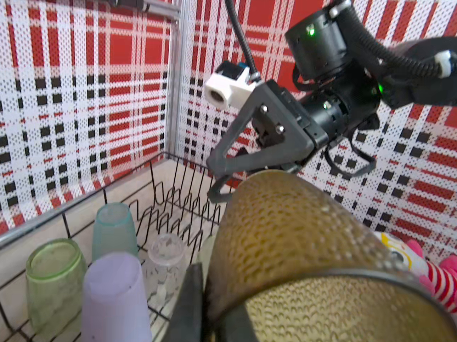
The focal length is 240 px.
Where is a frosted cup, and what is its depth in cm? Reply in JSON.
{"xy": [115, 315], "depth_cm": 24.7}
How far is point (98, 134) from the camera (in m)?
0.648
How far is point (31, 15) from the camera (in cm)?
43.8
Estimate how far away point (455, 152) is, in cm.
50.5
